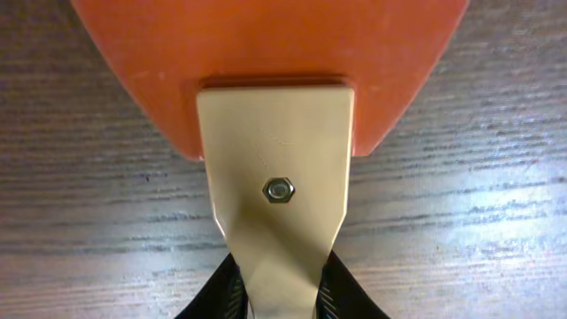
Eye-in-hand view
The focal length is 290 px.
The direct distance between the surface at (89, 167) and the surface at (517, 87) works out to 12.5 centimetres.
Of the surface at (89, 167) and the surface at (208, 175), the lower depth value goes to the surface at (208, 175).
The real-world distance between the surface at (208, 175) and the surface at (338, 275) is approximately 4.0 centimetres.
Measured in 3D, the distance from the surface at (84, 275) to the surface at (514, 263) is 15.2 centimetres.
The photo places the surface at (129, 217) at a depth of 9.3 centimetres.
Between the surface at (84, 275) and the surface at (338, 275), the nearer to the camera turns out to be the surface at (338, 275).
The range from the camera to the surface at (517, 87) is 7.8 centimetres.
